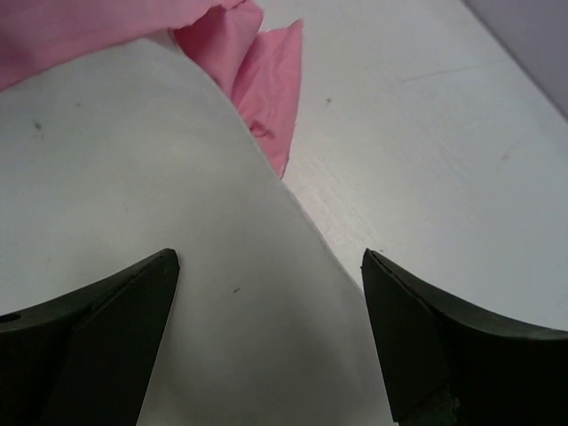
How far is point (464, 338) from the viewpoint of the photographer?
6.7 centimetres

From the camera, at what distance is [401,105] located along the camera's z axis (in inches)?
13.18

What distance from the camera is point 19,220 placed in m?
0.15

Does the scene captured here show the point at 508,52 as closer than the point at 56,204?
No

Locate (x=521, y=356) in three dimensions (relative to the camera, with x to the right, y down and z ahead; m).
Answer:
(0.035, 0.021, 0.051)

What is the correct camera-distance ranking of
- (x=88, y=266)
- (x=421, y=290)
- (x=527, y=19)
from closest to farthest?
(x=421, y=290), (x=88, y=266), (x=527, y=19)

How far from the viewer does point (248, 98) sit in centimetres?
33.3

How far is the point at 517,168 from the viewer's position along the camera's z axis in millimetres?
321

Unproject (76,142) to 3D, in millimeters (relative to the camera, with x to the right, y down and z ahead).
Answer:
(-99, -36, 164)

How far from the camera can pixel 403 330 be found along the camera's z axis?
0.10m

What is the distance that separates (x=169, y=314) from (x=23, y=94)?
137 millimetres

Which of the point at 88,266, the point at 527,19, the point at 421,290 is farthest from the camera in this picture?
the point at 527,19

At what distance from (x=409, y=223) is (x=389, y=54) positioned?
168 mm

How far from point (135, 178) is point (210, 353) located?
8.4 cm

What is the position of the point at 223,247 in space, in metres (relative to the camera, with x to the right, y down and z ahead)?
(-0.027, 0.013, 0.153)

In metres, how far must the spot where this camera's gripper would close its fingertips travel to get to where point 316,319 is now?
0.03

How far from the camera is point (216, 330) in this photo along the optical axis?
14.0 cm

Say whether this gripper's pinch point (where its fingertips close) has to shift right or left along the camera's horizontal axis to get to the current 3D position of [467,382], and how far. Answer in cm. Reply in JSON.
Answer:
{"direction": "right", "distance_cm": 4.1}

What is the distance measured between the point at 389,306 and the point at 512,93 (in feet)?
1.05

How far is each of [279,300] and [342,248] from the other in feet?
0.60

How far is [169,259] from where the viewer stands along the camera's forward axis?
0.14m

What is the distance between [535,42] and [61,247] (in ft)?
1.29

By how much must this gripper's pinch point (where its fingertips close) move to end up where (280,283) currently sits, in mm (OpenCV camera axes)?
(4, 12, 3)

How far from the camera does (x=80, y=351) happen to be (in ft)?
0.26

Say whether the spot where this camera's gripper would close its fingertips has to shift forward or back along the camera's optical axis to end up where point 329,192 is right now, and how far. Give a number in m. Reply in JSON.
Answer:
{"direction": "forward", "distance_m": 0.179}
